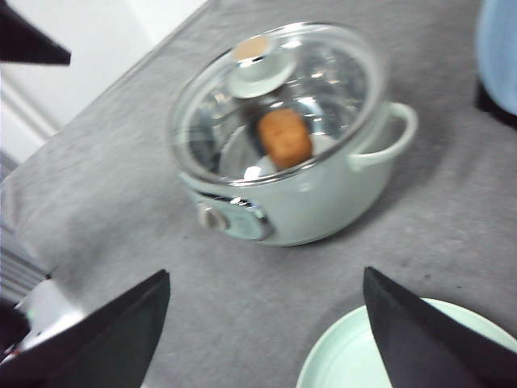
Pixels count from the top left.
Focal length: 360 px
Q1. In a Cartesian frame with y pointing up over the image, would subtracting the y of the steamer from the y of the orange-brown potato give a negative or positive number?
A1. positive

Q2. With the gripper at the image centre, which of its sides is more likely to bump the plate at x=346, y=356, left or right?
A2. right

